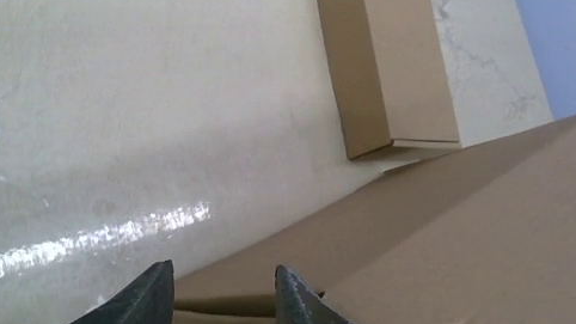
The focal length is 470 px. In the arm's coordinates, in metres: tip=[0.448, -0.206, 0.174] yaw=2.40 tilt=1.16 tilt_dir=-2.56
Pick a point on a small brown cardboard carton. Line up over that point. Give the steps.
Small brown cardboard carton: at (384, 50)
Going straight down, the gripper lands at: (103, 295)
Gap right in the picture ~ 0.200 m
Gap up in the picture ~ 0.201 m
Picture right, in the arm's axes = (cos(yaw), sin(yaw)) = (cos(2.40), sin(2.40)) = (-0.737, 0.675)
Picture up, in the arm's axes = (-sin(yaw), cos(yaw)) = (-0.675, -0.737)
Move = gap right * picture right + gap up * picture up = 0.200 * (-0.737, 0.675) + 0.201 * (-0.675, -0.737) = (-0.283, -0.013) m
Goal = tip + move = (0.448, -0.206) + (-0.283, -0.013) = (0.165, -0.219) m
Length of the move = sqrt((-0.283)**2 + (-0.013)**2) = 0.283 m
Lined up to begin with (within 0.02 m)? 0.283 >= 0.02, so no
